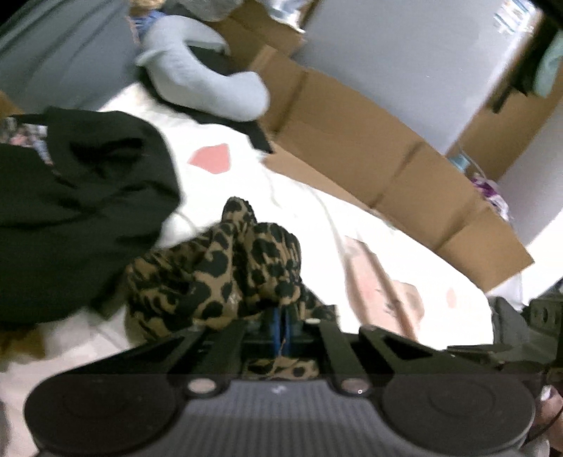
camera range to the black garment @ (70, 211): 16.2cm
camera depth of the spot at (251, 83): 42.9cm
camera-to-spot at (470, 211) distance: 45.8cm
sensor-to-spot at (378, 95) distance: 44.6cm
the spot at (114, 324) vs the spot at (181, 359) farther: the spot at (114, 324)
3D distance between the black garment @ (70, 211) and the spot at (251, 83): 40.9cm
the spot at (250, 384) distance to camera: 5.9cm
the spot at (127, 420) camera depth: 4.1cm
